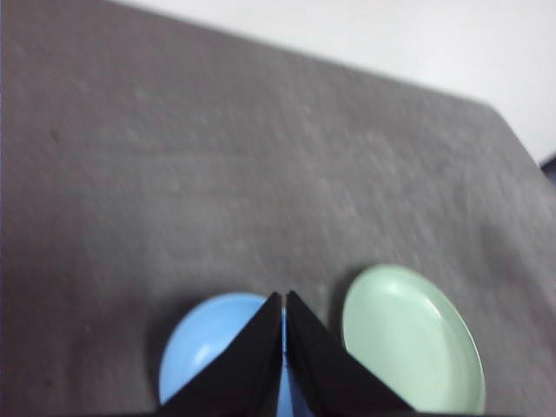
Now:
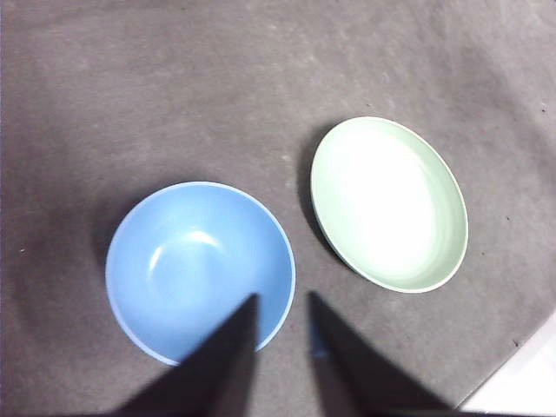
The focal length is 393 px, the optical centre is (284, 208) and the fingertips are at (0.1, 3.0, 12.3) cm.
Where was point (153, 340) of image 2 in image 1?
out of view
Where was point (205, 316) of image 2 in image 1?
out of view
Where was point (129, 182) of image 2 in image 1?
[189, 286]
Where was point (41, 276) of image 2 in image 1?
[95, 356]
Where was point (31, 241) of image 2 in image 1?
[96, 322]
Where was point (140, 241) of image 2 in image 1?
[192, 342]
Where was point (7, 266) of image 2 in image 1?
[71, 340]
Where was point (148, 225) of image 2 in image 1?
[202, 329]
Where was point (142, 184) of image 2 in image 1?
[199, 289]
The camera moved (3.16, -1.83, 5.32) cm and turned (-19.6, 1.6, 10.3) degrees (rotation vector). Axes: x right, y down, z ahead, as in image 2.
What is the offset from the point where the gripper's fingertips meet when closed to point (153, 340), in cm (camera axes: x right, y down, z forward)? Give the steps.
Match in image 1: out of view, so can't triangulate
Depth by eye ≈ 27.4 cm
Right of the camera = (x - centre x) · depth / focal length = (153 - 284) · 27.4 / 393 = -9.1 cm
Down from the camera = (y - centre y) · depth / focal length = (340 - 208) · 27.4 / 393 = 9.2 cm
Offset = (right, down, depth) - fingertips = (-9.1, 9.2, 27.4) - (0.1, 3.0, 12.3) = (-9.2, 6.2, 15.1) cm
Between the fingers? no
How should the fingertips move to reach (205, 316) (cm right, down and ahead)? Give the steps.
Match in image 1: out of view, so can't triangulate
Depth by eye ≈ 32.1 cm
Right of the camera = (x - centre x) · depth / focal length = (205 - 284) · 32.1 / 393 = -6.5 cm
Down from the camera = (y - centre y) · depth / focal length = (316 - 208) · 32.1 / 393 = 8.8 cm
Offset = (right, down, depth) - fingertips = (-6.5, 8.8, 32.1) - (0.1, 3.0, 12.3) = (-6.6, 5.8, 19.8) cm
Between the fingers? no
